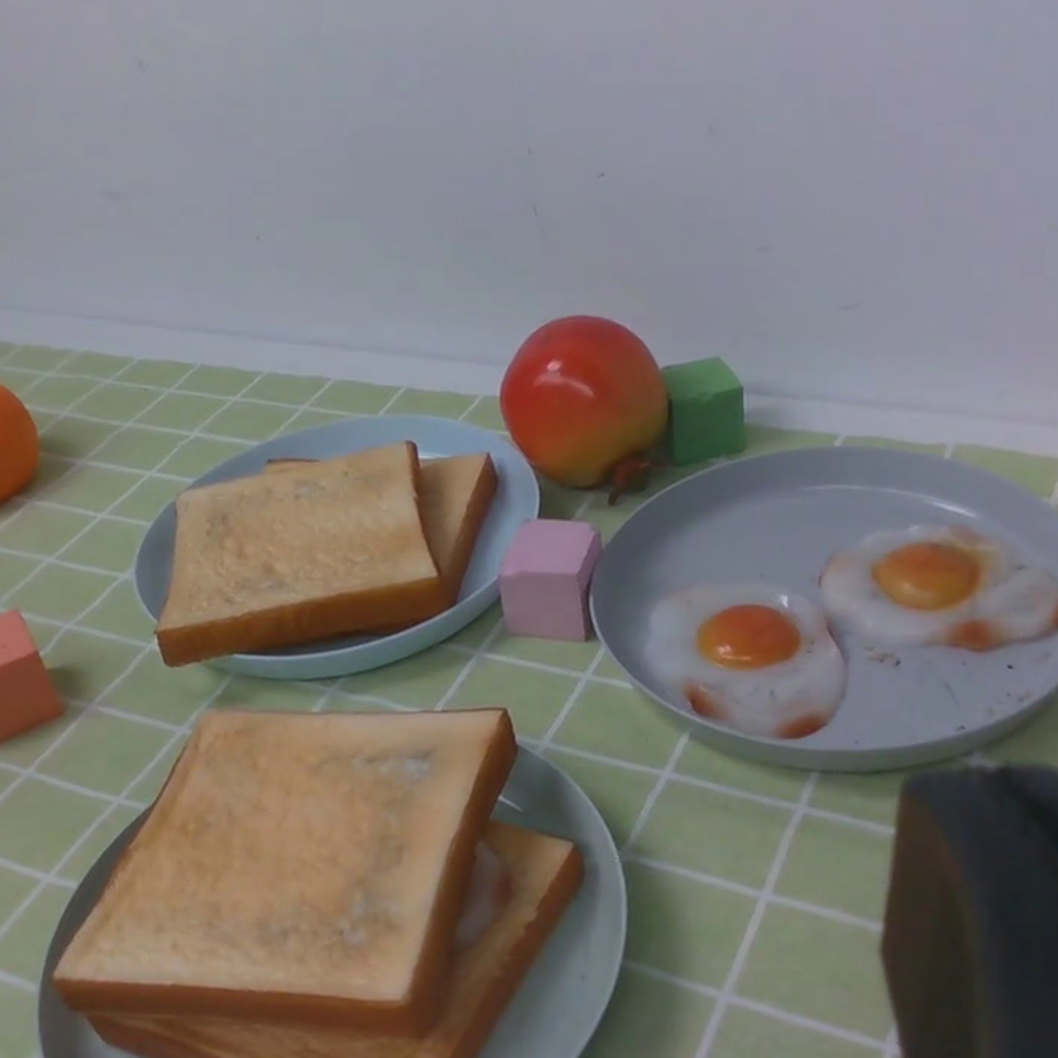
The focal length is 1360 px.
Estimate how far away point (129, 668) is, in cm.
58.7
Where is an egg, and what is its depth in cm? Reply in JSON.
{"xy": [742, 650], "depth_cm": 51.4}
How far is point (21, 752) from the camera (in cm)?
55.3
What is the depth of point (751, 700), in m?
0.494
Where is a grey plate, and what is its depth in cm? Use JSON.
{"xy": [749, 522], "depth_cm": 58.8}
